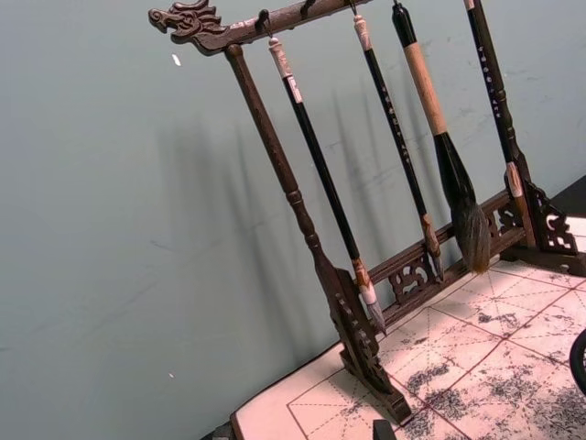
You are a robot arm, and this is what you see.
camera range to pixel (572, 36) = 469 millimeters
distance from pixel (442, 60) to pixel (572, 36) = 208 millimeters
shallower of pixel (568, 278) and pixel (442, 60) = pixel (568, 278)
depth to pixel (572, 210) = 446 millimeters
